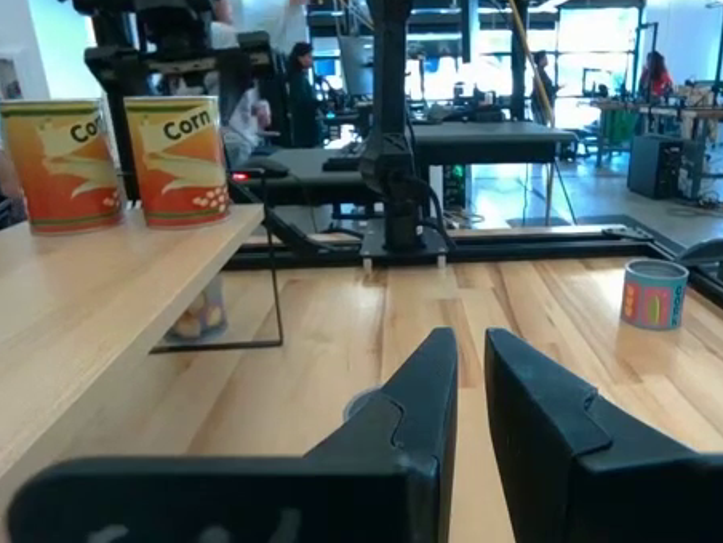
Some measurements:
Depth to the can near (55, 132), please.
About 37.1 centimetres

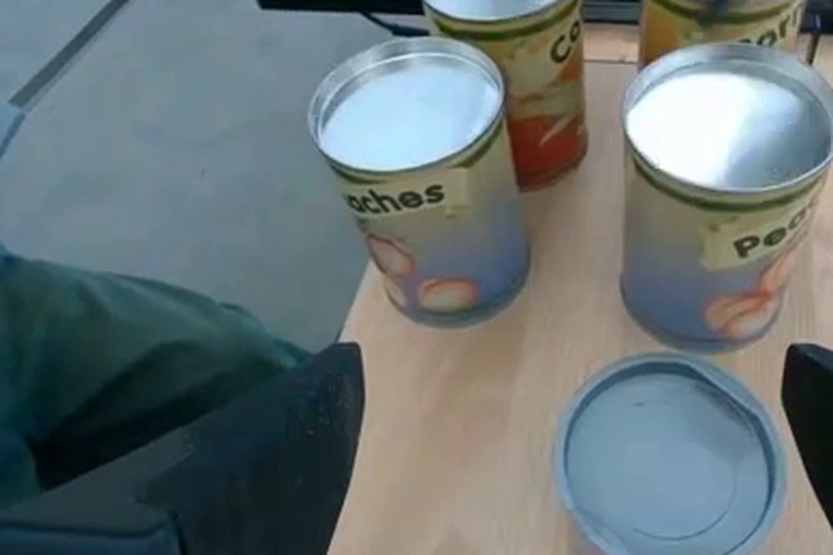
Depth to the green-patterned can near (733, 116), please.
About 21.7 centimetres

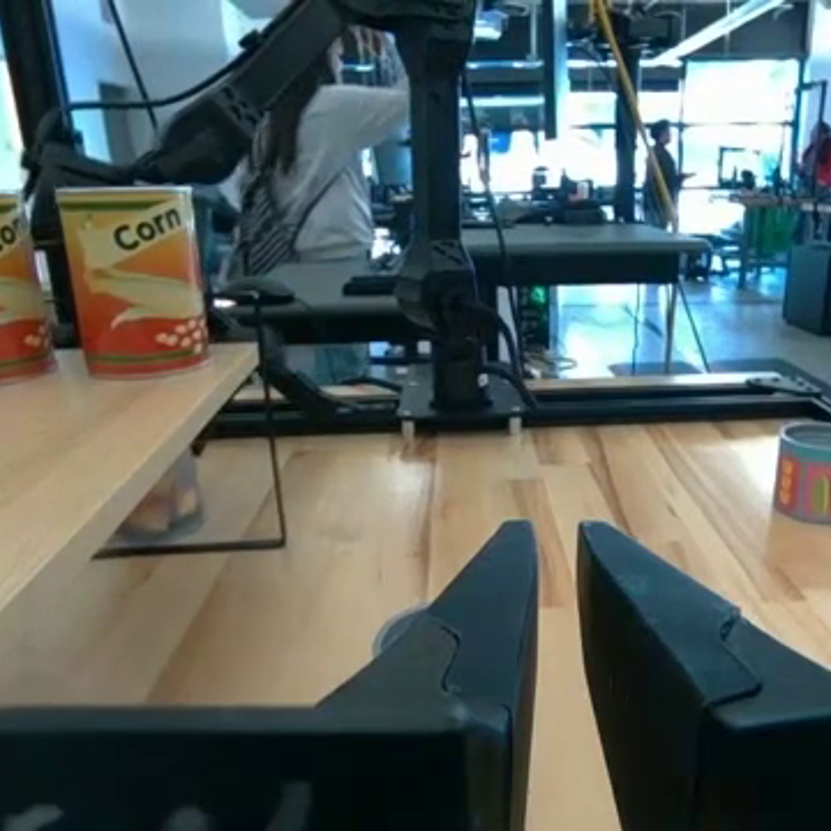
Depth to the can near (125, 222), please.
About 38.1 centimetres

